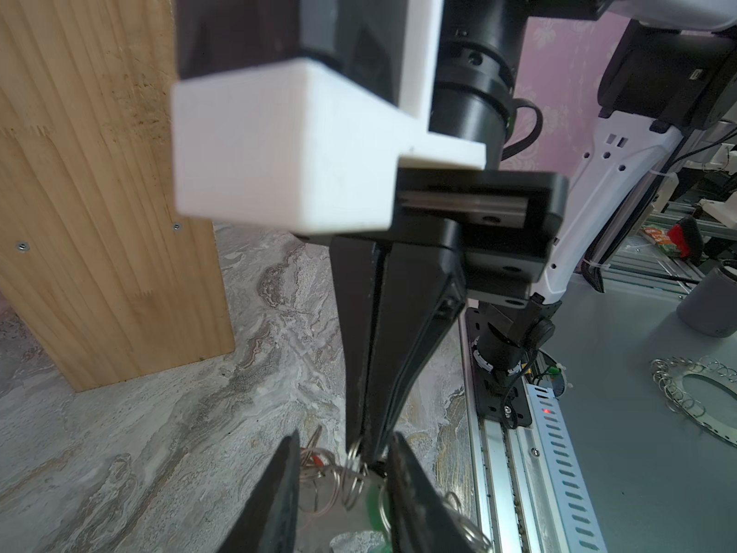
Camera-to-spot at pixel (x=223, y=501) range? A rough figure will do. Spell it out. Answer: Thirty-two centimetres.
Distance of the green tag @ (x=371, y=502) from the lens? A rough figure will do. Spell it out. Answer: Twelve centimetres.
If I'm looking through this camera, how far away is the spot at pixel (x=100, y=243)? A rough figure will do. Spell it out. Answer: Twenty-nine centimetres.
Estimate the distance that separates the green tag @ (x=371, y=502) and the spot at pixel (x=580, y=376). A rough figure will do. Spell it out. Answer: Fifty-two centimetres.
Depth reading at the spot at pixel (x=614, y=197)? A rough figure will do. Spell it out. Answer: Thirty-four centimetres.
